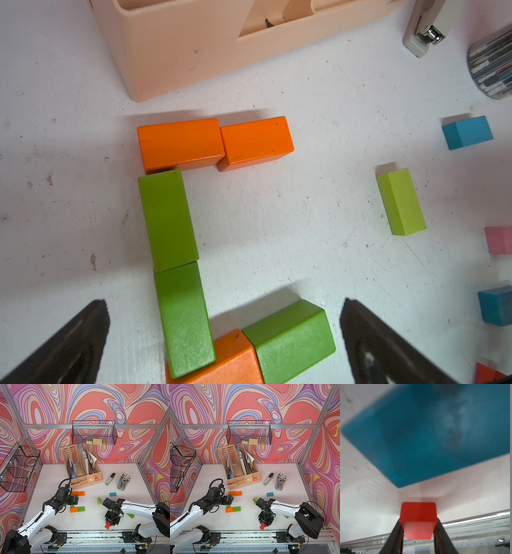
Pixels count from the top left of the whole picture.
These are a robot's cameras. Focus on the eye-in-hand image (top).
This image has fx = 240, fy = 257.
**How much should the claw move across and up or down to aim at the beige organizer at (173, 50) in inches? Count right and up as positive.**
(-1.2, +3.4)

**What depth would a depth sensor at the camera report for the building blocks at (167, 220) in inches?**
6.2

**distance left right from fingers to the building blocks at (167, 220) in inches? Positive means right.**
-1.4

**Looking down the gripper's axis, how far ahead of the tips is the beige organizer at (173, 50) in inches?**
4.1

